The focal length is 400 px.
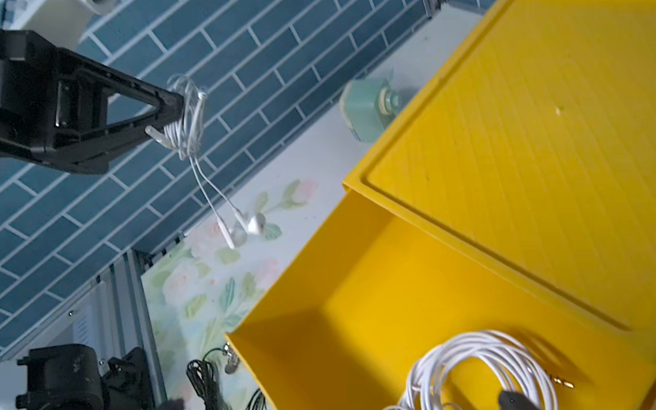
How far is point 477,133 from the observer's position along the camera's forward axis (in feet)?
0.779

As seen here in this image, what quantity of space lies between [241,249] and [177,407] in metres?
0.524

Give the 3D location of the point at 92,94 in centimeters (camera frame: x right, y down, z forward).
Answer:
(-14.8, -6.5, 25.1)

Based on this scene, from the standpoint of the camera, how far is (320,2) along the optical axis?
0.688 meters

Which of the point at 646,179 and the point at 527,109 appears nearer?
the point at 646,179

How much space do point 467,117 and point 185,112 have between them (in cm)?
18.3

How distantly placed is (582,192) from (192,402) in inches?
18.85

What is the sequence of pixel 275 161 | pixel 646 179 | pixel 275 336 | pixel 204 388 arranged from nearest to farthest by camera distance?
pixel 646 179, pixel 275 336, pixel 204 388, pixel 275 161

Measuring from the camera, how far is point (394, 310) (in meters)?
0.282

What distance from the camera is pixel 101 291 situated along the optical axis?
2.249 ft

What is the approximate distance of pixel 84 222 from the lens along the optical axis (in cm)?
67.5

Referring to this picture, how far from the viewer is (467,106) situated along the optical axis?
0.251m

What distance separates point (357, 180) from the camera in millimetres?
256

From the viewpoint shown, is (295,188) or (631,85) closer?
(631,85)

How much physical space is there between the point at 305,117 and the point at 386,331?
57.2 centimetres

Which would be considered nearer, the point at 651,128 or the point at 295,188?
the point at 651,128

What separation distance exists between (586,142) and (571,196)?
3.3cm

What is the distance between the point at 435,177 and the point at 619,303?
10.3 cm

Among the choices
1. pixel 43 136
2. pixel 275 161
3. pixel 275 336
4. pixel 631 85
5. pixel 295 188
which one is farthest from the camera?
pixel 275 161

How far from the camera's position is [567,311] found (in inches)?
6.55

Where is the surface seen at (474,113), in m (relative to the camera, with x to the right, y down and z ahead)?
(0.091, -0.053, 0.246)

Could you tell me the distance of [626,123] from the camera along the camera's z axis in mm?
200

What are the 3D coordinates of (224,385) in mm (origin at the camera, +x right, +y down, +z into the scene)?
(-123, 199, 495)
